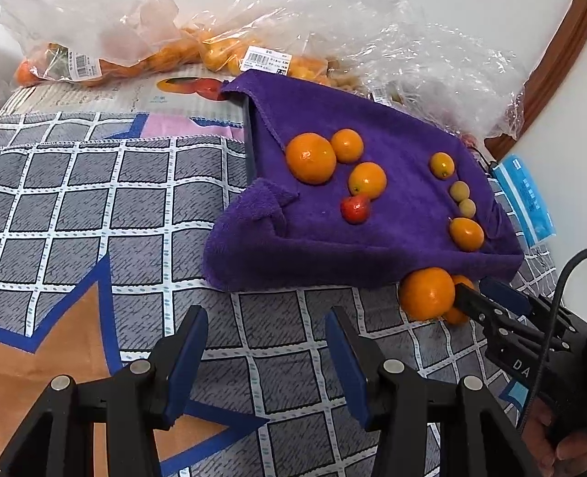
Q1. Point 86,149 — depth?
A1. 171 mm

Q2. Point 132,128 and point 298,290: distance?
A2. 188 mm

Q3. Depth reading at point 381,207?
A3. 245 mm

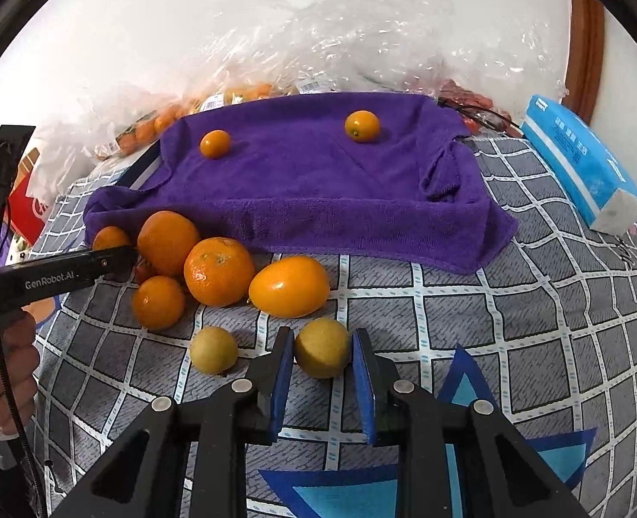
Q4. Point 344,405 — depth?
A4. 108 mm

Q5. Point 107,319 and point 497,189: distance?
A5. 332 mm

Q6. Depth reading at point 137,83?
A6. 380 mm

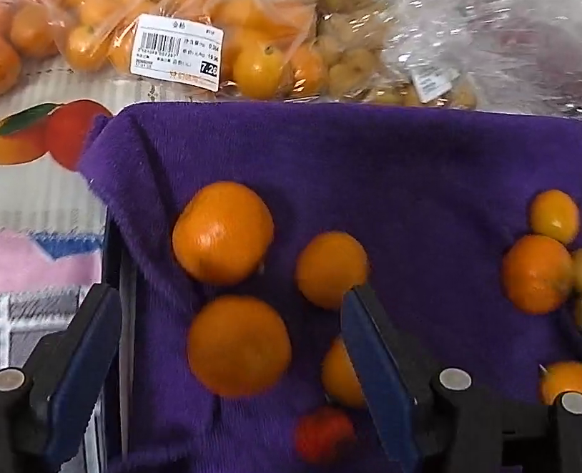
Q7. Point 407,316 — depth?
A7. 212 mm

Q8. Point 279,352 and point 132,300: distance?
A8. 65 mm

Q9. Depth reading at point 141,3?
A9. 219 mm

